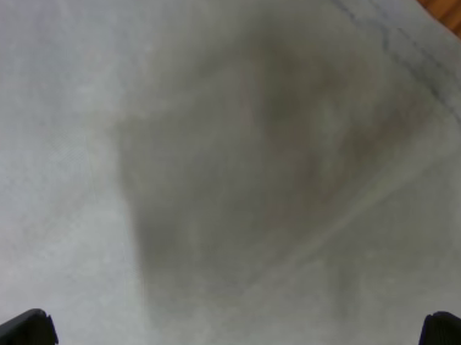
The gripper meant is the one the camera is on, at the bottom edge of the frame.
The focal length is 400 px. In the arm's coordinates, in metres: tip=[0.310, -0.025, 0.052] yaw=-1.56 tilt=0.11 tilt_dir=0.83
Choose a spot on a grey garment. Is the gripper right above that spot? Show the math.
Grey garment: pixel (204, 159)
Where the gripper would land: (249, 224)
Error right in the picture ≈ -0.017 m
Error up in the picture ≈ 0.025 m
Picture right, in the arm's axes = (cos(yaw), sin(yaw)) = (cos(-1.56), sin(-1.56)) = (0.011, -1.000)
Picture up, in the arm's axes = (-sin(yaw), cos(yaw)) = (1.000, 0.011)
Move = error right × picture right + error up × picture up = -0.017 × (0.011, -1.000) + 0.025 × (1.000, 0.011) = (0.025, 0.017) m
Target = tip + move = (0.310, -0.025) + (0.025, 0.017) = (0.335, -0.008) m
Distance to move = √(0.025² + 0.017²) = 0.030 m
Lined up (within 0.02 m)? 0.030 ≥ 0.02, so no
